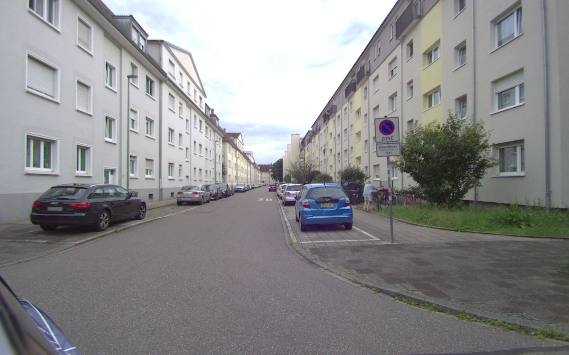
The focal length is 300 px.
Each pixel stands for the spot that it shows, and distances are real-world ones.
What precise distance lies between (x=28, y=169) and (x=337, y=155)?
1506 inches

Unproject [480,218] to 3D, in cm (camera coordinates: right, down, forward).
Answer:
(633, 128, 932)

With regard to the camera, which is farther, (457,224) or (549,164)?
(549,164)

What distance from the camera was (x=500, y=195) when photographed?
12847 mm

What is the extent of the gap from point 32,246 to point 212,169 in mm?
39122

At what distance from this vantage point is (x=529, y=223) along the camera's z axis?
8538mm

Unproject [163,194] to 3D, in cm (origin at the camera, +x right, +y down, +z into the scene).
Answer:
(-978, 148, 2481)

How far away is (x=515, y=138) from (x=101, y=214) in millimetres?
15524

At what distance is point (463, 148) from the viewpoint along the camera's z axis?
11.8m

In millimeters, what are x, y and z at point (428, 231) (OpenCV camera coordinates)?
(4476, 1609, 8892)

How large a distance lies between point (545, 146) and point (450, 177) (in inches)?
131

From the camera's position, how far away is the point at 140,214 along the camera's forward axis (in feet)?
38.8

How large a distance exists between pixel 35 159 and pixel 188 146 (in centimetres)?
2080

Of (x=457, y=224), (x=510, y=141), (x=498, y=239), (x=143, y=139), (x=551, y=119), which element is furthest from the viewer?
(x=143, y=139)

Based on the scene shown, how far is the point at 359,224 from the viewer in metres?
10.8

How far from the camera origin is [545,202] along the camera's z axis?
10.7m

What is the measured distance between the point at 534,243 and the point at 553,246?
41 centimetres

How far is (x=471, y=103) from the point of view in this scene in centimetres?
1467

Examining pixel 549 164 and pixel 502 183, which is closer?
pixel 549 164

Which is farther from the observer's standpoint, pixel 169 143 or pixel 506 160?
pixel 169 143

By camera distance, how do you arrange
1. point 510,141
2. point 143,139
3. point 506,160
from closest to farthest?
point 510,141, point 506,160, point 143,139

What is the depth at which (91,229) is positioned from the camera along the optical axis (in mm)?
9662

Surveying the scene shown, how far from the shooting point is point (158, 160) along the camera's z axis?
80.6 ft
